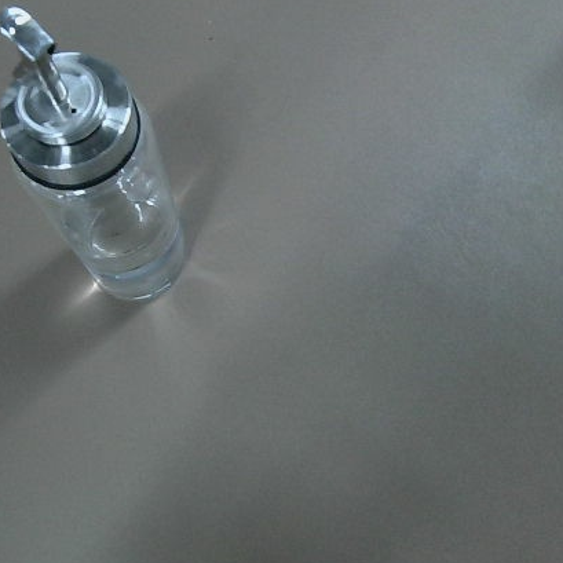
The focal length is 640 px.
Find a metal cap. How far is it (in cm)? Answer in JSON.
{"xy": [69, 120], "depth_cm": 23.2}
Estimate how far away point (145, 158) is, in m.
0.27
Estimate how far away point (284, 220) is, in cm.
39.6
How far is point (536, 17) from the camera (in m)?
0.43
